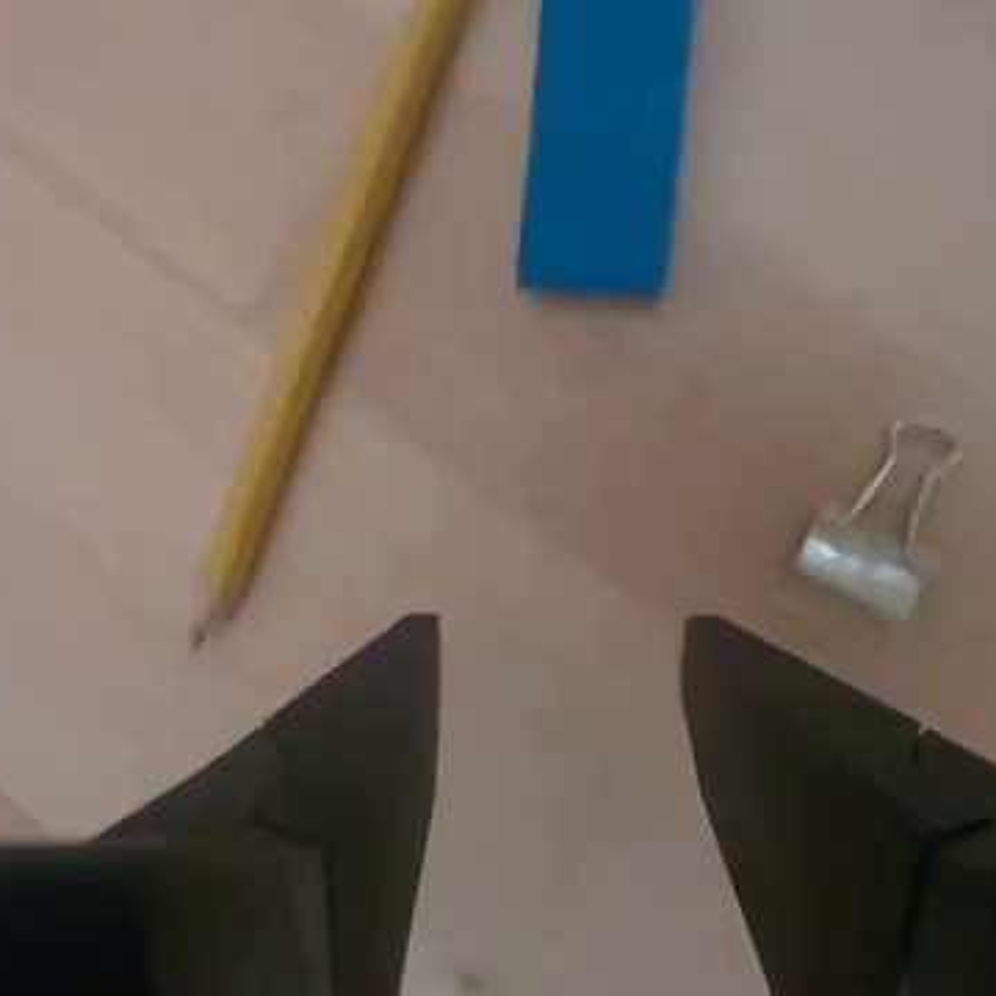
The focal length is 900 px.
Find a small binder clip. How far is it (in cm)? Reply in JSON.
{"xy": [870, 563], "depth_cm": 11.6}
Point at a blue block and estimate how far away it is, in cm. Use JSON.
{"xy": [612, 65], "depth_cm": 11.4}
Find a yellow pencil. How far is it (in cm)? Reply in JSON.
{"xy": [391, 128], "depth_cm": 12.4}
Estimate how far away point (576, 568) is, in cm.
12.7
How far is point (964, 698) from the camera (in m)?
0.115
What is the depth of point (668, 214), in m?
0.114
